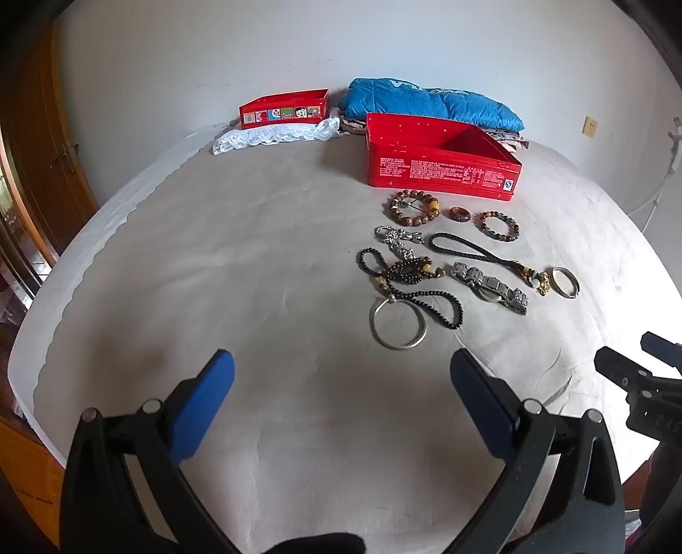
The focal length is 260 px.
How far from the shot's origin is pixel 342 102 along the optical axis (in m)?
0.55

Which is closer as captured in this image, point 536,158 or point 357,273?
point 357,273

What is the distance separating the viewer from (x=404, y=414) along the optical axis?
6.36 inches

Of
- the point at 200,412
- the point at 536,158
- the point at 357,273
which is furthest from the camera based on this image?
the point at 536,158

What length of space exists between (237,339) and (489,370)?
0.21 m

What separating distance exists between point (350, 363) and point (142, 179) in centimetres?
69.5

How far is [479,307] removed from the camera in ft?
0.72

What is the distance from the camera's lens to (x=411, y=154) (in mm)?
326

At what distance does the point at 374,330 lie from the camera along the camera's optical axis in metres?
0.21

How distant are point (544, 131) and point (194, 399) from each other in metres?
1.23

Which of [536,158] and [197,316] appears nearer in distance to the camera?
[197,316]

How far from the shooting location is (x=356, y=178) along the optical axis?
38.7 cm

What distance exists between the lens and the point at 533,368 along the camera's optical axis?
0.17 m

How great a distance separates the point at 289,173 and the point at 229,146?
0.26 m

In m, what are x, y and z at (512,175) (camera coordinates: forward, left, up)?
(0.324, -0.267, 0.165)

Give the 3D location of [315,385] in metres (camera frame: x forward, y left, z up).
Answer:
(0.178, 0.020, -0.076)

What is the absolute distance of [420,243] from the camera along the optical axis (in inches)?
11.04

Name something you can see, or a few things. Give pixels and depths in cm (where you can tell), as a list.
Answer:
- brown ring (459,214)
- thin silver hoop (399,325)
- open red tin box (443,160): 32.6 cm
- silver bangle (564,281)
- black bead necklace (403,292)
- metal watch (490,287): 22.5 cm
